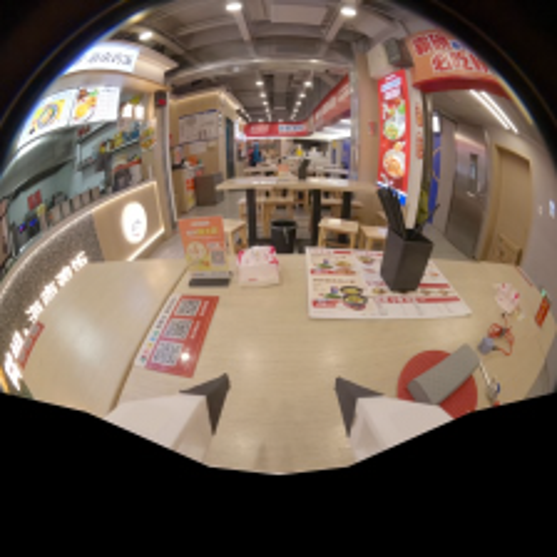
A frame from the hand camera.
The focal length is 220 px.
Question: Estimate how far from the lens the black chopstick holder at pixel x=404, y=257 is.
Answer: 39.6 cm.

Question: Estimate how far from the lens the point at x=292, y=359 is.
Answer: 31.4 cm.

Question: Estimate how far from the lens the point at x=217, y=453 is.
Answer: 18.6 cm.

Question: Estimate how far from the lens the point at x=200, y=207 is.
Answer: 423.3 cm.

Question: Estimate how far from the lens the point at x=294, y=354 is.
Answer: 32.2 cm.

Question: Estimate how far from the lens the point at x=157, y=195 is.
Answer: 240.0 cm.

